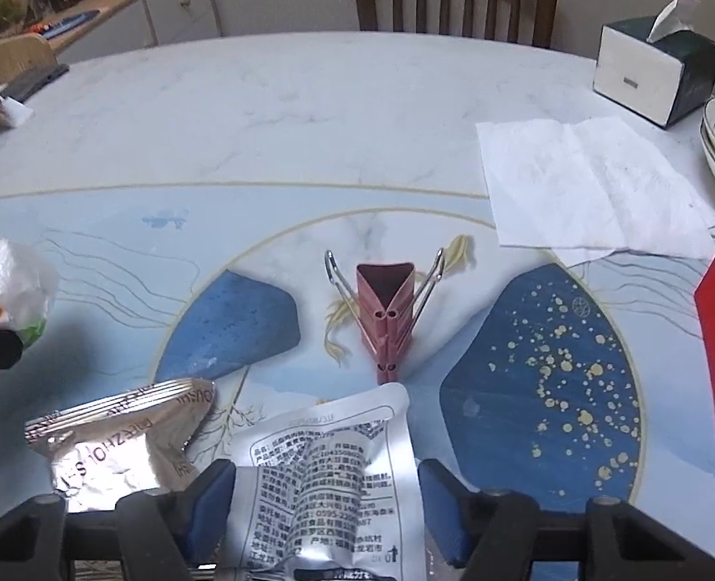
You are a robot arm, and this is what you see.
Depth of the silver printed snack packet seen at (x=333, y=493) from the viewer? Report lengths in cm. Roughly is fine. Approximately 14 centimeters.
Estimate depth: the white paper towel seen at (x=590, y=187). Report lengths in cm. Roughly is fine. Roughly 32 centimeters.
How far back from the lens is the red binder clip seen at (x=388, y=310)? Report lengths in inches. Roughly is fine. About 8 inches.
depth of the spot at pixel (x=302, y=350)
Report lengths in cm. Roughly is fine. Roughly 25 centimeters from the viewpoint.
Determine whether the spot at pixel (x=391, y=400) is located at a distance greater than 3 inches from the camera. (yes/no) Yes.
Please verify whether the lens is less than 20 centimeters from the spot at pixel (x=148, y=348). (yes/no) No.
